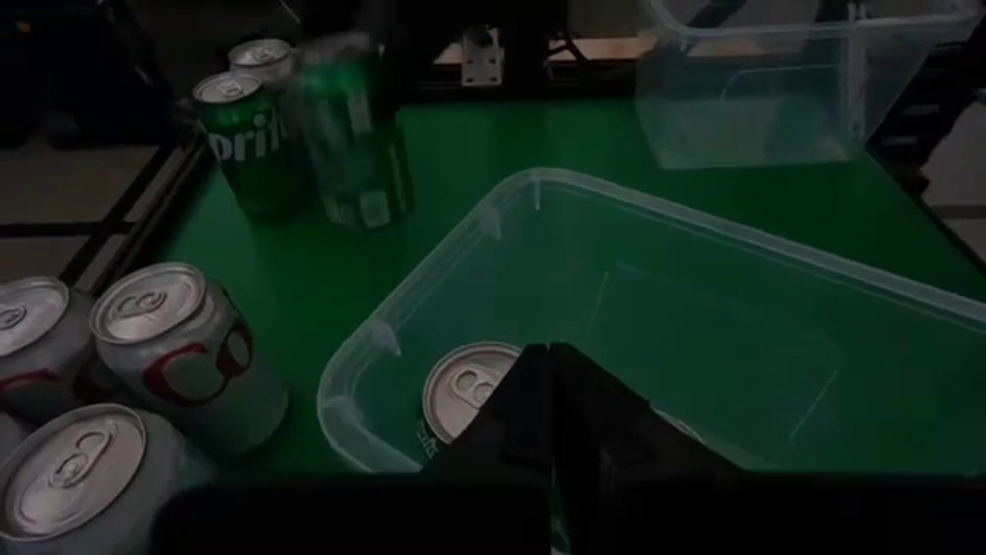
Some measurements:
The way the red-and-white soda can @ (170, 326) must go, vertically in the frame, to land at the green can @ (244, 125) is up.
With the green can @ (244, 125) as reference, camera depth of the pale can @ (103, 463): closer.
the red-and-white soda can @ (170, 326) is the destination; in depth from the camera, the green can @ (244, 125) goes closer
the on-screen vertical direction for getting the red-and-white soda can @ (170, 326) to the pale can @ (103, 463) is down
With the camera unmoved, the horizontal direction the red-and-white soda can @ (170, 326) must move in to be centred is right.
